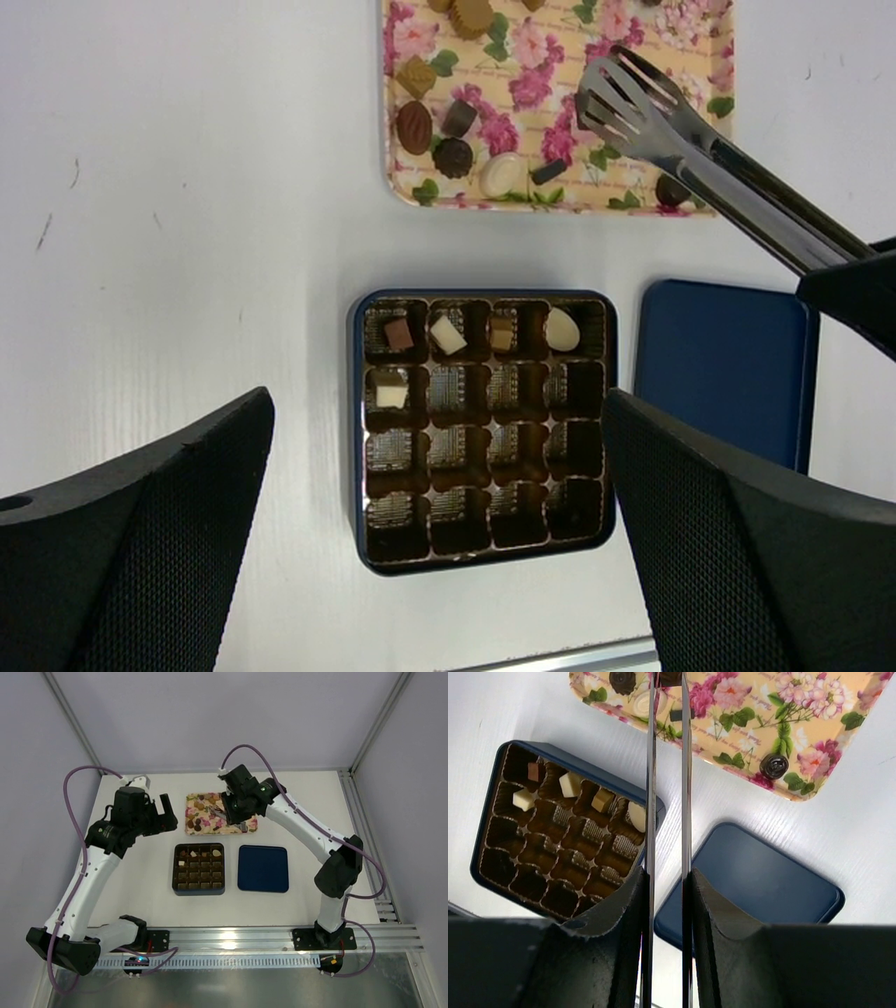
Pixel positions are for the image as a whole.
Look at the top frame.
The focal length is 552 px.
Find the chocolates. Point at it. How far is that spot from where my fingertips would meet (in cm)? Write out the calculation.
Where the fingertips would meet: at (436, 406), depth ≈ 14.9 cm
Chocolates: at (454, 156), depth ≈ 39.6 cm
Forward = object depth - fingertip depth = 39.6 - 14.9 = 24.7 cm
Right of the fingertips ≈ 0.7 cm
Down from the fingertips ≈ -15.0 cm
Distance = √(forward² + right² + down²) = √(24.7² + 0.7² + (-15.0)²) = 28.9 cm
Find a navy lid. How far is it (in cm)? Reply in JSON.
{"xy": [728, 368], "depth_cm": 47.9}
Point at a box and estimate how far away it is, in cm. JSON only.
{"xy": [362, 422], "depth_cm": 34.2}
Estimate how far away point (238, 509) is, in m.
0.126
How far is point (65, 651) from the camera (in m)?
0.071
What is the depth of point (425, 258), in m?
0.401
